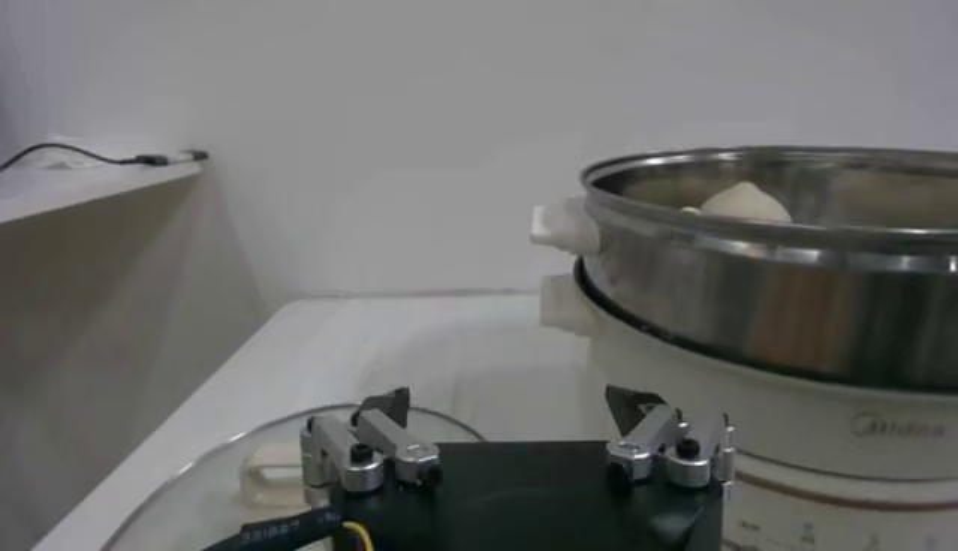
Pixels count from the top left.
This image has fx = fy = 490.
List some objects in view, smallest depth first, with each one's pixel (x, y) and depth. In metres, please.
- stainless steel steamer pot: [861, 289], 0.205 m
- white electric cooker: [728, 316], 0.237 m
- white shelf: [26, 192], 0.462 m

